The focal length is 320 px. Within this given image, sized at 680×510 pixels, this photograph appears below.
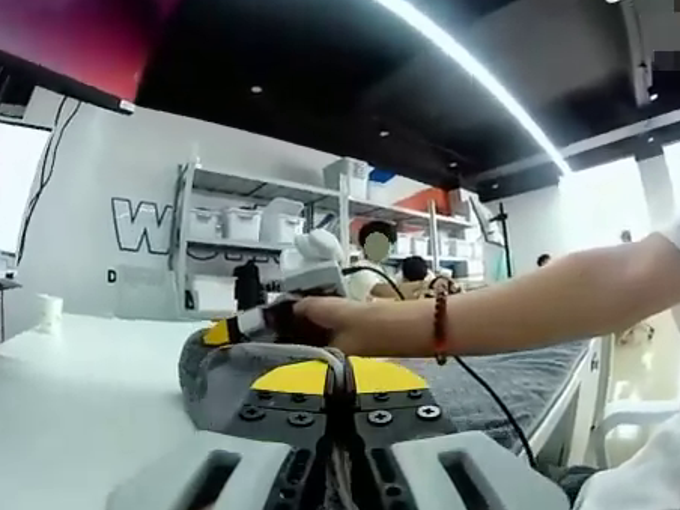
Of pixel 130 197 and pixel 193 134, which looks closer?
pixel 130 197

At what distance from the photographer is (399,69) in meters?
2.71

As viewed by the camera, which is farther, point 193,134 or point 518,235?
point 518,235

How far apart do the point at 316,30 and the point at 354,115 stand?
1261 mm

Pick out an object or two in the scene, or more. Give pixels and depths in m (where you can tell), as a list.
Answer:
- white table (57, 414)
- grey towel (516, 402): 0.271 m

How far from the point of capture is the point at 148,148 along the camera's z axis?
2462 mm

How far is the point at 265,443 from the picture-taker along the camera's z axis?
0.06 metres

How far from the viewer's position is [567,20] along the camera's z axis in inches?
67.64

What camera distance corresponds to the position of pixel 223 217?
245.4 centimetres

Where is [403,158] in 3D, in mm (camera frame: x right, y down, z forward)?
(916, -1352, 4303)

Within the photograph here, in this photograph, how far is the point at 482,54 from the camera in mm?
2456

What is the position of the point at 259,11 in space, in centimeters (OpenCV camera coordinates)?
(-64.1, -191.2, 191.3)

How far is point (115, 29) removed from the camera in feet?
1.12

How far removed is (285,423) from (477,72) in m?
2.83

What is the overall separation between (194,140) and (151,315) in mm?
1832

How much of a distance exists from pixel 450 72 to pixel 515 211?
139.18 inches

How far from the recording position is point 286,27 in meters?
2.12

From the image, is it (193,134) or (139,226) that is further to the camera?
(193,134)
